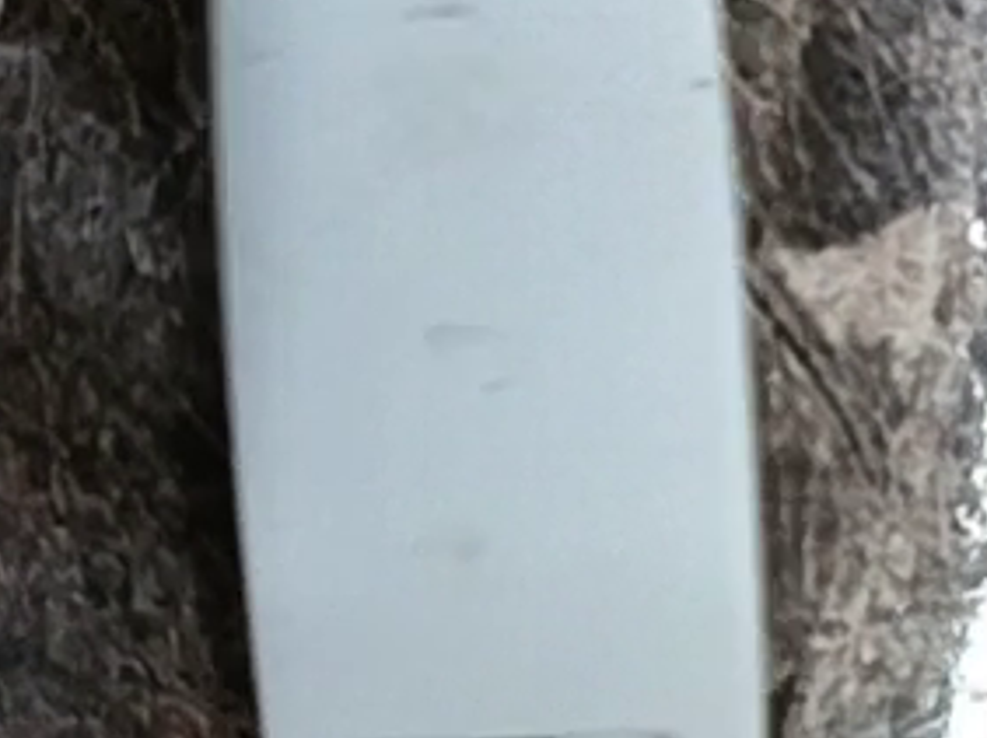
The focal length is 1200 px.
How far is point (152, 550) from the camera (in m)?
0.100
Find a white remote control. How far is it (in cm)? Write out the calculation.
Pixel: (484, 320)
Endpoints: (230, 328), (740, 295)
Apparent span = sqrt((740 - 230)^2 + (328 - 295)^2) = 511 px
Real span: about 3.4 cm
Depth = focal length * real span / apparent span = 1200 * 3.4 / 511 = 8.0 cm
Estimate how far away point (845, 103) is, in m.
0.100
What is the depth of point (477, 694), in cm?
7.7
